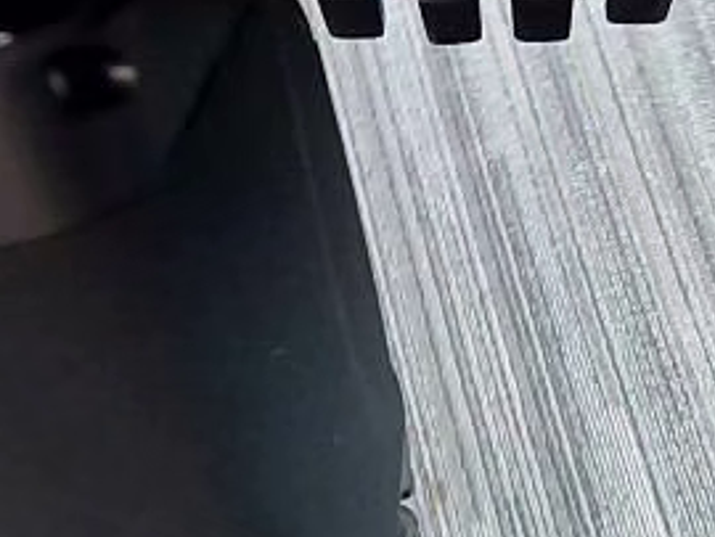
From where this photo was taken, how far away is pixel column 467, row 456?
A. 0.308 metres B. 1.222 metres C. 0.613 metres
C. 0.613 metres

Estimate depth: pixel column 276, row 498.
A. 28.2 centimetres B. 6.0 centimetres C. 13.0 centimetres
B. 6.0 centimetres

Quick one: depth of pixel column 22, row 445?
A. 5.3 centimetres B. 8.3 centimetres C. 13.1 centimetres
A. 5.3 centimetres

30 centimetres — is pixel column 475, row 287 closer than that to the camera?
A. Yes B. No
B. No

